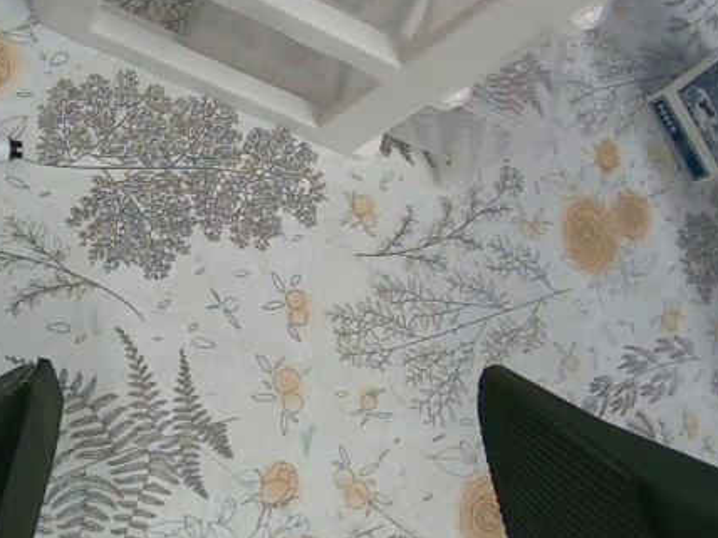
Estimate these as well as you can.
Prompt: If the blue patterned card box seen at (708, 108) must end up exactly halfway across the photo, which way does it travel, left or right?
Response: Left.

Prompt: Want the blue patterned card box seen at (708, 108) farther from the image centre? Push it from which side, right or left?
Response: Left.

